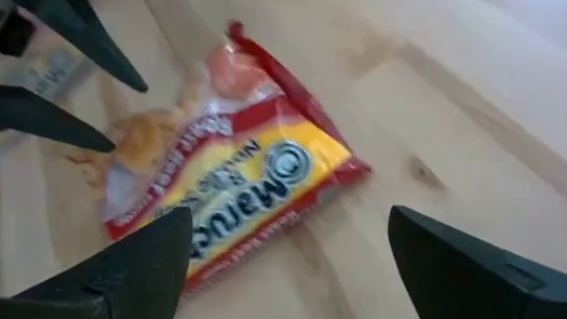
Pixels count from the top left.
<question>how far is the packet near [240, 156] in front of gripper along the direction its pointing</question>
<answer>It's 6.9 centimeters.</answer>
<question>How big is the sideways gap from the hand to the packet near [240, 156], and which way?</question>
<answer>2.3 centimeters left, roughly.</answer>
